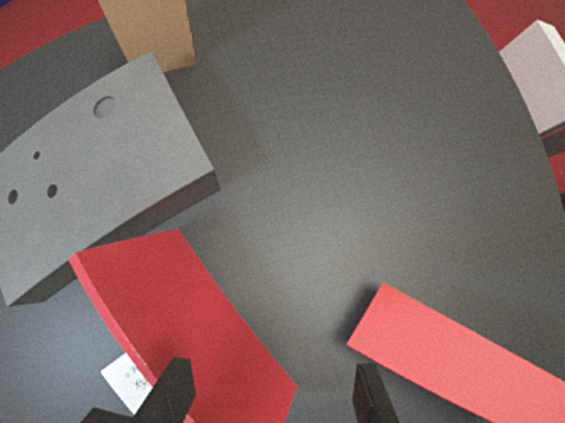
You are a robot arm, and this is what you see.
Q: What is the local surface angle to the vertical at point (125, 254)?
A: 25°.
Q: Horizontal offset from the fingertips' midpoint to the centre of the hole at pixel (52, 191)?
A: 8 in.
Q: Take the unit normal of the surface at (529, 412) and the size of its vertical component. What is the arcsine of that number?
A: 66°.
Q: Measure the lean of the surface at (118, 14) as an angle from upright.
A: 0°.
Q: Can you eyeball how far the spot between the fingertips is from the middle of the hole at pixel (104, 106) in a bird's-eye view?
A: 9 in.
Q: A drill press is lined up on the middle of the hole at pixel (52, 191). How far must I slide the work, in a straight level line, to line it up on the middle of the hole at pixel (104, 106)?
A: 3 in.
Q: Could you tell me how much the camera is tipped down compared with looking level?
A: 77°.
